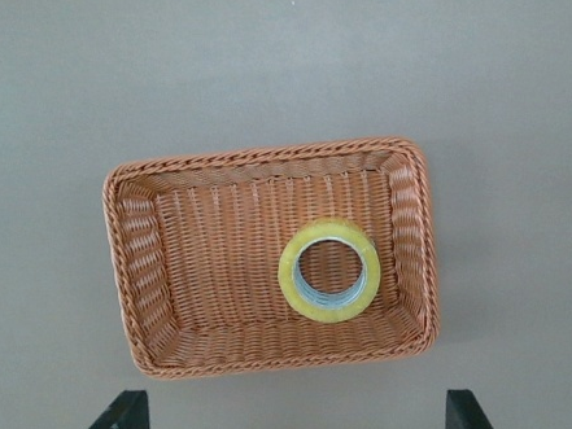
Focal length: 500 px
| gap fingertips the tape seen at (x=319, y=306) (cm) | 40 |
